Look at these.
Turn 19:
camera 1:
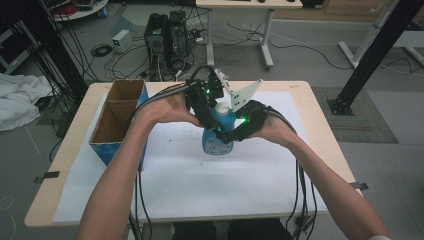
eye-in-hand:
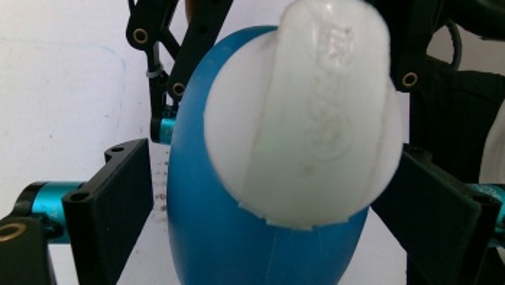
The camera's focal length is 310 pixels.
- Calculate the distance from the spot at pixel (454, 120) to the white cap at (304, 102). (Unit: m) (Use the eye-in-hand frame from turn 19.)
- 0.451 metres.
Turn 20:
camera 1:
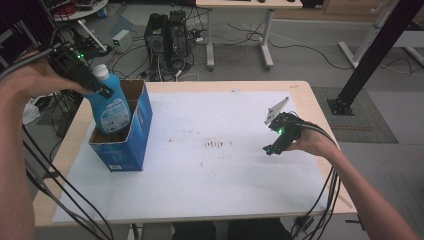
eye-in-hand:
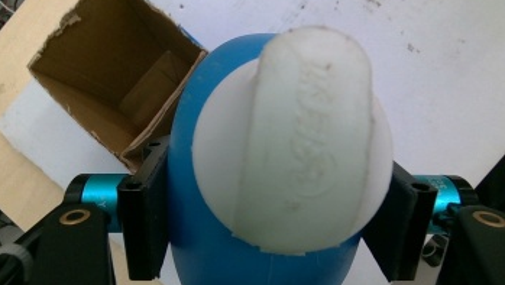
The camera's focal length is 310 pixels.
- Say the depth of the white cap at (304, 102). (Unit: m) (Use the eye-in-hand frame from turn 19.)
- 0.063 metres.
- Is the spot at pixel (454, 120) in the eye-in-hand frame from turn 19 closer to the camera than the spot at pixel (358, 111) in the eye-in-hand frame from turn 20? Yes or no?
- No.
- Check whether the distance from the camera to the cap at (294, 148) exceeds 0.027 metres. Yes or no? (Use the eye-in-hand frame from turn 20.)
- Yes.
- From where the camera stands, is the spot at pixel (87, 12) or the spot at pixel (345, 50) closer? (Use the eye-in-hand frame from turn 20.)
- The spot at pixel (345, 50).
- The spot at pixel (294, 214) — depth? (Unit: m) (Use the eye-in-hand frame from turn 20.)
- 0.064 metres.
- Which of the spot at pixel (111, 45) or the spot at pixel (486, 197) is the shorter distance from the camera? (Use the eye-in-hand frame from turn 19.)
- The spot at pixel (486, 197).
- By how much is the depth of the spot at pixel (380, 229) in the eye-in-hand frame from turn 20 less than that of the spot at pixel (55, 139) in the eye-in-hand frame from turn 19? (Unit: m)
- 0.213 metres.
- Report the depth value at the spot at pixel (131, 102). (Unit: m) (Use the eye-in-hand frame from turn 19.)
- 0.319 metres.
